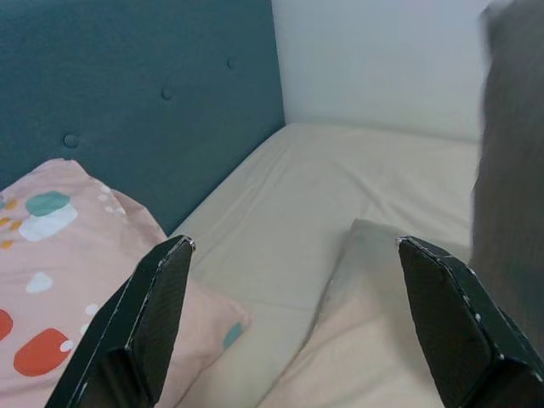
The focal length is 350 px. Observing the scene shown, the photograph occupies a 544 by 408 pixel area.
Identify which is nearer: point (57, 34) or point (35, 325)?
point (35, 325)

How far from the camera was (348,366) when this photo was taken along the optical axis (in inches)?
13.66

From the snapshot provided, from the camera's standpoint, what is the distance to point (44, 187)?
1.483ft

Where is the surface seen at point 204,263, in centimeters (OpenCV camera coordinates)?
(-13.4, 11.6, 67.6)

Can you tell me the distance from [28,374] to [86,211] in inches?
7.58

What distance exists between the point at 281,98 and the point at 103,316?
0.988 metres

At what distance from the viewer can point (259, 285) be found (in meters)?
0.607

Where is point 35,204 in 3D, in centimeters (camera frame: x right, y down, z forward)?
(-29.4, 0.1, 42.8)

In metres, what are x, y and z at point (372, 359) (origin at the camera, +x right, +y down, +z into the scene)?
(0.098, 0.155, 0.343)

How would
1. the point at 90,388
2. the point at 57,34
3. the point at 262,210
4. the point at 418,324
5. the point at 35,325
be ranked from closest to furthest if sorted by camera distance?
the point at 90,388, the point at 418,324, the point at 35,325, the point at 57,34, the point at 262,210

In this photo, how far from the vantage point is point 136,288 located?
77 millimetres

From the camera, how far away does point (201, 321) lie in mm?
456

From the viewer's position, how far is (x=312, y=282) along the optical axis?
594 mm

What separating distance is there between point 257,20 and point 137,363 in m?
0.901

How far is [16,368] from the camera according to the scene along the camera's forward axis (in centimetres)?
31.9

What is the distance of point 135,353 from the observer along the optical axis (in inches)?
2.69

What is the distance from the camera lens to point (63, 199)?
0.444 m

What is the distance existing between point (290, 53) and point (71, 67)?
61.2cm

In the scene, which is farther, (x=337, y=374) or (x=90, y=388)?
(x=337, y=374)

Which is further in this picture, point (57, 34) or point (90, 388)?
point (57, 34)

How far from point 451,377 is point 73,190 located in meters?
0.492

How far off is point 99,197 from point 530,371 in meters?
0.497

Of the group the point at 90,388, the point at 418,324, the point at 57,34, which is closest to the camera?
the point at 90,388
